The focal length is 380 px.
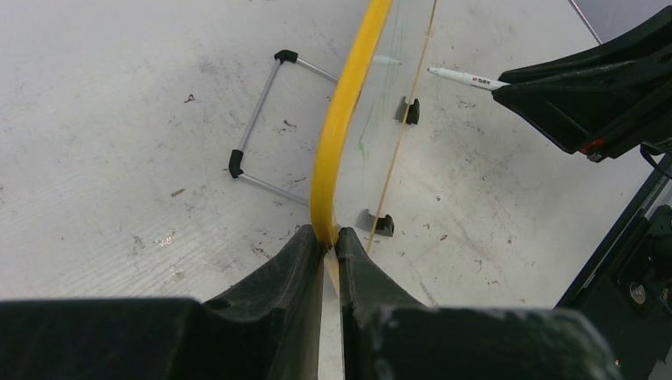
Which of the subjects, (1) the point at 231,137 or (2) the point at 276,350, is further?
(1) the point at 231,137

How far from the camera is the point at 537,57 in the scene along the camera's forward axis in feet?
1.871

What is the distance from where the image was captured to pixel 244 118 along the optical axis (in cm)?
37.2

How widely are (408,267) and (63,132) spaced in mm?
337

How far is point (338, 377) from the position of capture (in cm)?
33.7

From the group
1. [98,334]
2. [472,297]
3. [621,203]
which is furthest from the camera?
[621,203]

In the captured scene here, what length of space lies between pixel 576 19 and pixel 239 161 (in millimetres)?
641

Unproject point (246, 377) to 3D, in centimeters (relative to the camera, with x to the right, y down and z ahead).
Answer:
(-1.3, 2.8, 5.5)

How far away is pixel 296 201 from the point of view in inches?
14.49

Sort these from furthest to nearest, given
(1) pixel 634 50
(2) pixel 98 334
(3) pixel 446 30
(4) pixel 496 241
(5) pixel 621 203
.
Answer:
(5) pixel 621 203 → (3) pixel 446 30 → (4) pixel 496 241 → (1) pixel 634 50 → (2) pixel 98 334

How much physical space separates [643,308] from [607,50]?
1.321 feet

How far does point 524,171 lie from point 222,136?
0.383 meters

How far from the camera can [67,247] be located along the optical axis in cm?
29.1

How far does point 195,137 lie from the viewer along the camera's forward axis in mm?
350

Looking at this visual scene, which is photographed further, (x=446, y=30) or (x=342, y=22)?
(x=446, y=30)

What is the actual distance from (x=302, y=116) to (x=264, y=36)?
0.098 metres

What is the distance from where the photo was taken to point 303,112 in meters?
0.398

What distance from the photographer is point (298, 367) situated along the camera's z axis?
9.4cm

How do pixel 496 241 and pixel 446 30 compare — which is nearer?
pixel 496 241

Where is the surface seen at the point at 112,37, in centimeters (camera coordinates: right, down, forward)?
(-20.6, -14.1, 34.7)

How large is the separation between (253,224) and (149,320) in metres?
0.320

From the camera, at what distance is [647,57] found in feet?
0.809

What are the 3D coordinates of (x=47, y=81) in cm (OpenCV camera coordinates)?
(-24.2, -9.1, 31.8)
